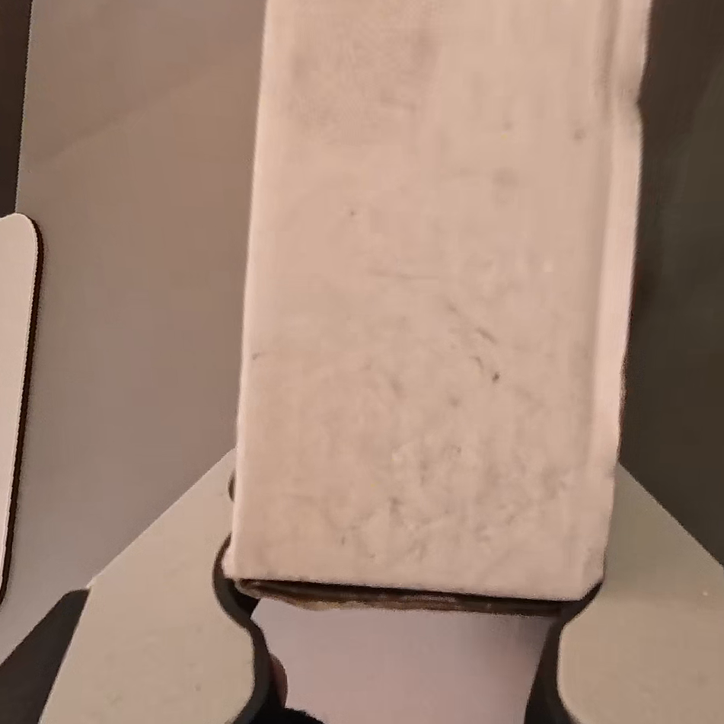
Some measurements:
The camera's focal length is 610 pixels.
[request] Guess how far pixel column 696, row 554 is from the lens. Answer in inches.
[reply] 3.4 inches
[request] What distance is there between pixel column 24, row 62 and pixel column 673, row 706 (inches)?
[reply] 18.5 inches
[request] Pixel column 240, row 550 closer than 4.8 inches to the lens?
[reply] Yes
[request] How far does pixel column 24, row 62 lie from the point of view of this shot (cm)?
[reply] 42.0 centimeters
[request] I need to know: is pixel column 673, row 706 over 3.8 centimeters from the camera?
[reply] Yes
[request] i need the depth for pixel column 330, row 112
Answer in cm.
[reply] 9.3 centimeters
